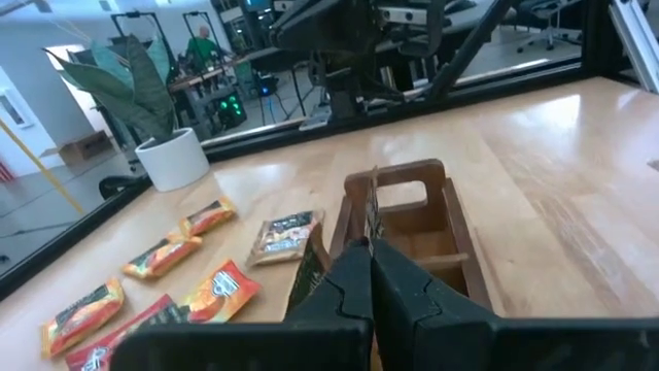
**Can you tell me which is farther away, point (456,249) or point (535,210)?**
Point (535,210).

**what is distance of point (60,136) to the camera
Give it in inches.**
184.9 inches.

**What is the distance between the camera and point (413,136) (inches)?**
17.7 inches.

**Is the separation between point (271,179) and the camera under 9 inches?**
No.

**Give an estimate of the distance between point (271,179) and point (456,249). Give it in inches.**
12.6 inches.

